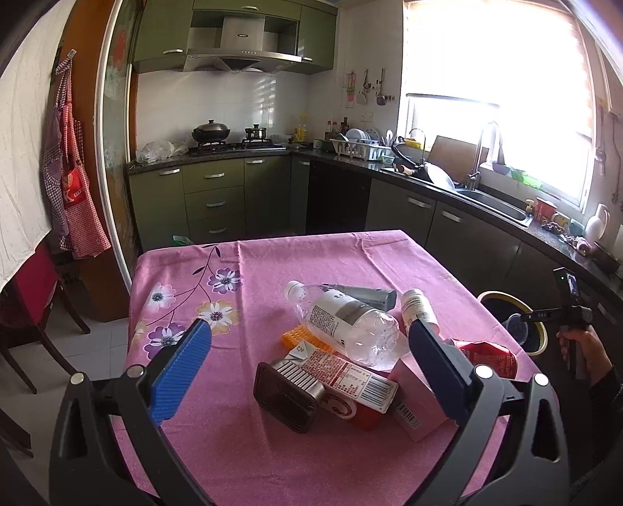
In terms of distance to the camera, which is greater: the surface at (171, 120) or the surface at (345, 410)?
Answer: the surface at (171, 120)
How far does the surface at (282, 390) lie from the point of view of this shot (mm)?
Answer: 187 millimeters
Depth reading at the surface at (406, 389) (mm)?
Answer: 188 millimeters
